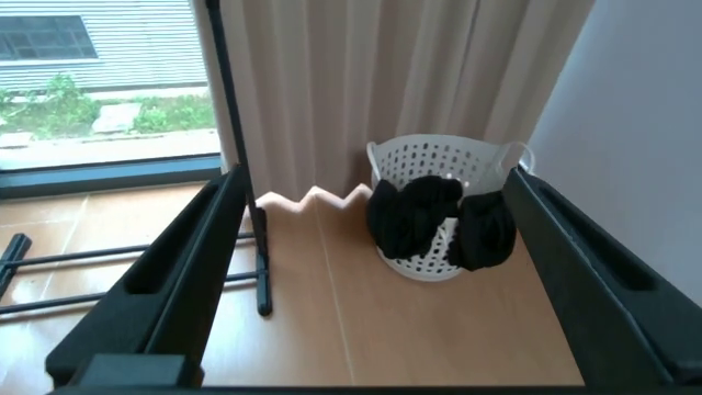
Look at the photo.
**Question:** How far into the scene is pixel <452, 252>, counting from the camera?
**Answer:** Estimated at 38.1 inches.

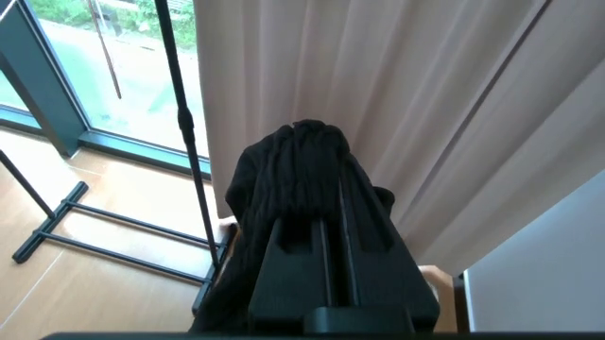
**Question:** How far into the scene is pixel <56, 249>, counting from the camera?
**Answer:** Estimated at 47.6 inches.

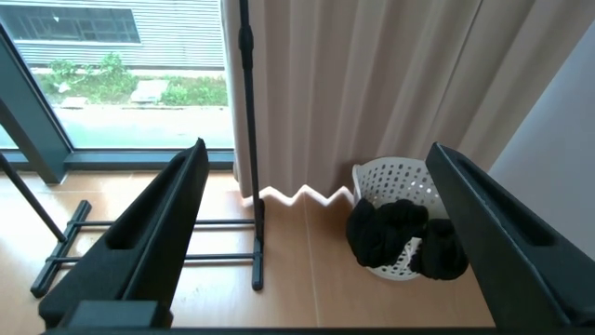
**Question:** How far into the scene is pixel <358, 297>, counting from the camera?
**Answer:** Estimated at 41.7 inches.

